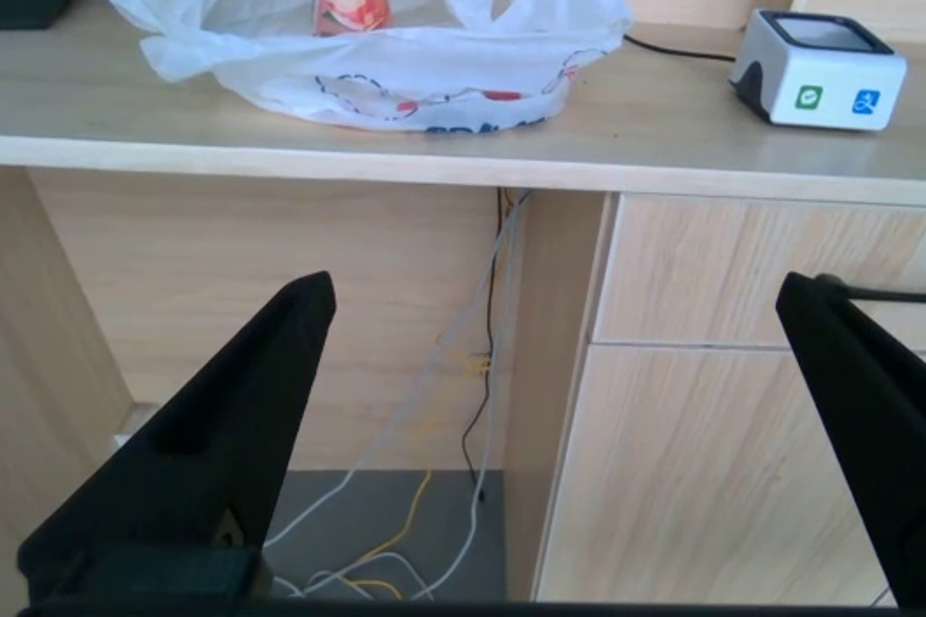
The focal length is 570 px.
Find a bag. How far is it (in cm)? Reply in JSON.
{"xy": [397, 58], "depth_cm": 36.3}
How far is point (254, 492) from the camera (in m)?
0.091
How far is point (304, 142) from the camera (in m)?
0.355
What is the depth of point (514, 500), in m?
0.951
